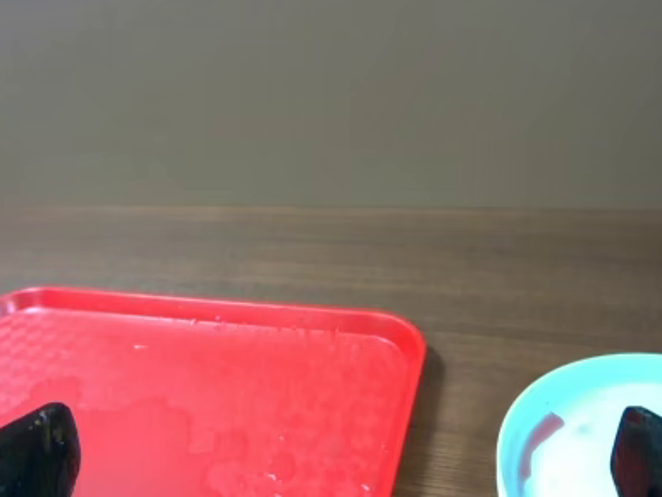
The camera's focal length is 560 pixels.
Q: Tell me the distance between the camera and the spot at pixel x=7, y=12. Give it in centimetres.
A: The camera is 66.5 centimetres from the spot at pixel x=7, y=12.
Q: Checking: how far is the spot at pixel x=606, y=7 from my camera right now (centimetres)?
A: Looks like 49.2 centimetres.
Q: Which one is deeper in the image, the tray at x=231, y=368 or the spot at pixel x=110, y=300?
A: The farther one is the spot at pixel x=110, y=300.
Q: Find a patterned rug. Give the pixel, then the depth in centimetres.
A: No patterned rug in view, so I can't say.
